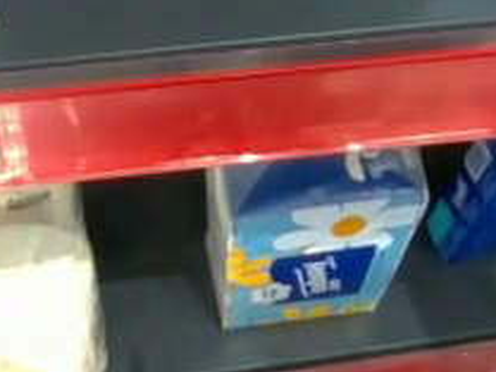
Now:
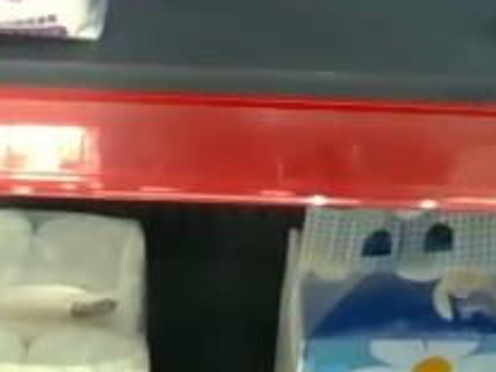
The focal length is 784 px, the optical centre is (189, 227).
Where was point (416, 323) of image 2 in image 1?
[331, 188]
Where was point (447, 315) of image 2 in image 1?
[359, 177]
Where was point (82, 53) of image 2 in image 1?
out of view
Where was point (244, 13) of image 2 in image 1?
out of view
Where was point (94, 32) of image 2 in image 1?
out of view
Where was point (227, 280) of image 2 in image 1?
hidden
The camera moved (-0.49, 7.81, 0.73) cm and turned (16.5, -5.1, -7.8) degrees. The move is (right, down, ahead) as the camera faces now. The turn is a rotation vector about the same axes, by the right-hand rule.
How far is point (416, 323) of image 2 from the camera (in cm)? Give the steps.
Same point in image 1: (331, 188)
Lens distortion: small
Without the rotation = (331, 188) rotated by (-16.5, 5.1, 7.8) degrees = (399, 445)
Parallax in y = 445 - 323 = 122 px
Pixels from centre = 445 - 227 = 218 px
Depth = (focal length · move down - pixels from centre · move ahead) / parallax = (784 · 7.81 - 218 · 0.73) / 122 = (6123.04 - 159.14) / 122 = 5963.9 / 122 = 48.9 cm
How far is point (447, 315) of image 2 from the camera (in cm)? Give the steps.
Same point in image 1: (359, 177)
Lens distortion: small
Without the rotation = (359, 177) rotated by (-16.5, 5.1, 7.8) degrees = (430, 437)
Parallax in y = 437 - 315 = 122 px
Pixels from centre = 437 - 227 = 210 px
Depth = (focal length · move down - pixels from centre · move ahead) / parallax = (784 · 7.81 - 210 · 0.73) / 122 = (6123.04 - 153.3) / 122 = 5969.74 / 122 = 48.9 cm
